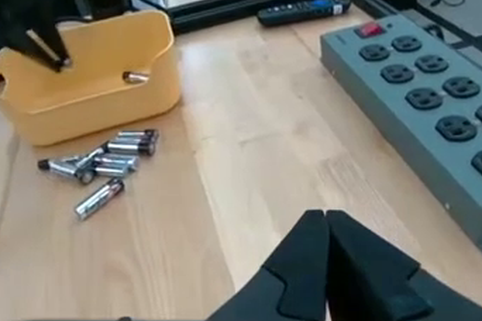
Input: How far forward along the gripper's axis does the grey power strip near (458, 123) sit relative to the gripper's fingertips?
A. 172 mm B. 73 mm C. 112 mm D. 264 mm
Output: D
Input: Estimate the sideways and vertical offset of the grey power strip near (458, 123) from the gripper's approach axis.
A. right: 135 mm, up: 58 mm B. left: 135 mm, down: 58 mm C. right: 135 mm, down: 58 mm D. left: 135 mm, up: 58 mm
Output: C
